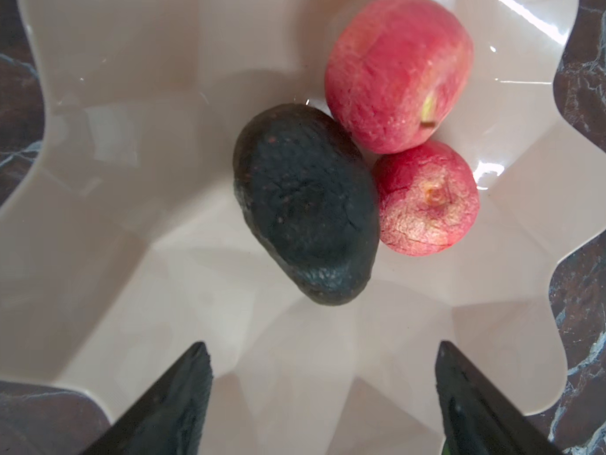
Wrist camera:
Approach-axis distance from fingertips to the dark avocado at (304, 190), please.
Around 0.037 m to go.

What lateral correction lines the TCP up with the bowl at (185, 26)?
Approximately 0.050 m left.

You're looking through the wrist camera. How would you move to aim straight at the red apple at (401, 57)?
Shift it 0.028 m right and 0.080 m up.

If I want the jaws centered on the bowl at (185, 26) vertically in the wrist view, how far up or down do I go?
Jog 0.090 m up.

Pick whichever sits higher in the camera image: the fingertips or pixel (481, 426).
In the camera image, the fingertips appear higher than pixel (481, 426).

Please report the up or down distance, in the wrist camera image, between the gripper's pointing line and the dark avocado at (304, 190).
0.038 m up relative to the gripper axis.

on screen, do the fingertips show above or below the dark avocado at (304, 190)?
In the photo, the fingertips are below the dark avocado at (304, 190).

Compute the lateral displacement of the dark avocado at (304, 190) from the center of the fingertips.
Something like 0.007 m left.

